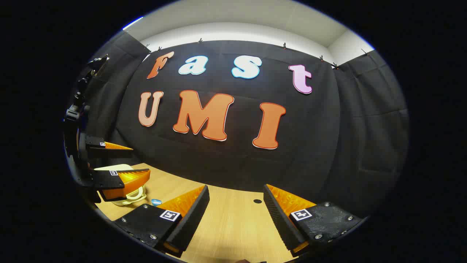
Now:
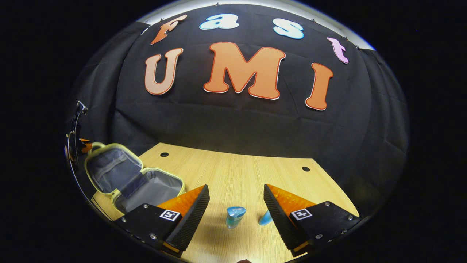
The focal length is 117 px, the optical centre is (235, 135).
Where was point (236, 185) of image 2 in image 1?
hidden
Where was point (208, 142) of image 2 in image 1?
[175, 169]
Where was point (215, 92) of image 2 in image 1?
[180, 132]
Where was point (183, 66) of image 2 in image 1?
[162, 107]
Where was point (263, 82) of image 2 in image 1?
[213, 126]
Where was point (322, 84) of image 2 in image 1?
[272, 124]
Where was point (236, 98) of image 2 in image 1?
[194, 137]
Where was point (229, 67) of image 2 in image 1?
[190, 113]
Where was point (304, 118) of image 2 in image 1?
[253, 156]
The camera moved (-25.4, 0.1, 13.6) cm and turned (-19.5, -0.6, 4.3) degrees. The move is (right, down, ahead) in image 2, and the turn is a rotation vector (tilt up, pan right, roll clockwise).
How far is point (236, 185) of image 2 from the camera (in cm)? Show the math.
Same point in image 1: hidden, so can't triangulate
Depth by eye ≈ 44.5 cm
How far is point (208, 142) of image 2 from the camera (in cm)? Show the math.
Same point in image 1: (175, 169)
Lens distortion: too large to triangulate
Depth by eye ≈ 64.5 cm
